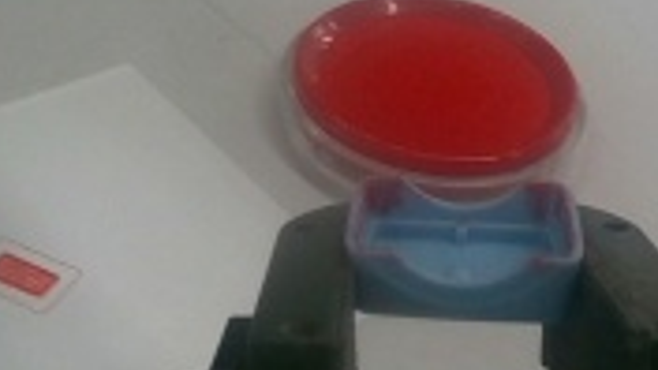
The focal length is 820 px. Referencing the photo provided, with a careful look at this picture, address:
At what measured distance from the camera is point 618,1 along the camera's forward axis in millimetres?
279

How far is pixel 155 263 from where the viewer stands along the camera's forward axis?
0.18m

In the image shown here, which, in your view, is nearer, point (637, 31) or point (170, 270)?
point (170, 270)

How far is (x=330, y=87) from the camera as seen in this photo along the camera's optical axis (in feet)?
0.68

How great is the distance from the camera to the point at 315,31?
222 mm

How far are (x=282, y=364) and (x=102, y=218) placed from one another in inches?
5.20

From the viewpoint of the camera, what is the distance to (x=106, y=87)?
222 mm

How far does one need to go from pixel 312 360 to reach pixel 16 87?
18.0 cm

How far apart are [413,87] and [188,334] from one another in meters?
0.09

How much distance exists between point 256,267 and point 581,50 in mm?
136

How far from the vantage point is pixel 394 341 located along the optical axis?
0.550 feet

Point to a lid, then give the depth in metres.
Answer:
(461, 244), 0.082 metres

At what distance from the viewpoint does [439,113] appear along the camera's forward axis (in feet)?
0.67

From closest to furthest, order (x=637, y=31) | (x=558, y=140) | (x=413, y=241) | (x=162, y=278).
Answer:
1. (x=413, y=241)
2. (x=162, y=278)
3. (x=558, y=140)
4. (x=637, y=31)

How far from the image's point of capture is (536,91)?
21.4cm

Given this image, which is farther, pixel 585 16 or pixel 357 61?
pixel 585 16

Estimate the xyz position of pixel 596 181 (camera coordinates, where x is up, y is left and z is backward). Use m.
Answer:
(0.001, -0.070, -0.210)

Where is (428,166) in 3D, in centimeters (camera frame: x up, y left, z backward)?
(0.4, -2.3, -18.7)
